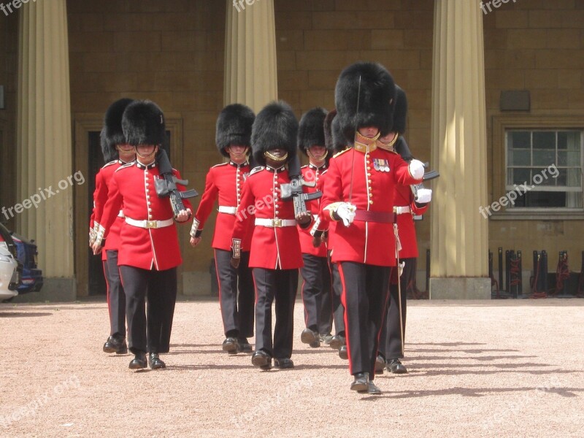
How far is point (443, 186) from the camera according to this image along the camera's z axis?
35.4 metres

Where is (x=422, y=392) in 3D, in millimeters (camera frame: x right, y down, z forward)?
(819, 1089, 15008)

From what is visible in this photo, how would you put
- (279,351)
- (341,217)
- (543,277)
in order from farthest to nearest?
(543,277), (279,351), (341,217)

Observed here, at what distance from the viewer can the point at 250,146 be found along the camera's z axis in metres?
20.5

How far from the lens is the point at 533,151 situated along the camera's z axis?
42250 millimetres

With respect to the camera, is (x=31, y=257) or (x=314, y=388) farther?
(x=31, y=257)

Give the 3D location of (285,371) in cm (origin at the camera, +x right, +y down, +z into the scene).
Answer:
(-4, 110, 1728)

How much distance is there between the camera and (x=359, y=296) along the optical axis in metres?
14.9

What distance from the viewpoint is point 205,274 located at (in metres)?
41.4

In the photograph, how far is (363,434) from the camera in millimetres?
12078

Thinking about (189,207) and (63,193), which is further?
(63,193)

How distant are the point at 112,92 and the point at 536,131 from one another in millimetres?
7533

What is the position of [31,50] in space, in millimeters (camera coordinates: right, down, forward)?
(-3913, -2534, 35812)

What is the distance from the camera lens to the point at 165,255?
57.6ft

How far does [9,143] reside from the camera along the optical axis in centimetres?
4134

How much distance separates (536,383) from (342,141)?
9.38 ft

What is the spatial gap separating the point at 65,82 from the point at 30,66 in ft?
2.15

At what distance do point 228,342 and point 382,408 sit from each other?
591 centimetres

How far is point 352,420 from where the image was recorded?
12.9 m

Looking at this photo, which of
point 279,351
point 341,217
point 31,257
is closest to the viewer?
point 341,217

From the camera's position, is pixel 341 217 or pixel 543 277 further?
pixel 543 277

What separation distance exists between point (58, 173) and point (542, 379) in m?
20.4

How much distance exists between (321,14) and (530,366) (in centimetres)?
2501
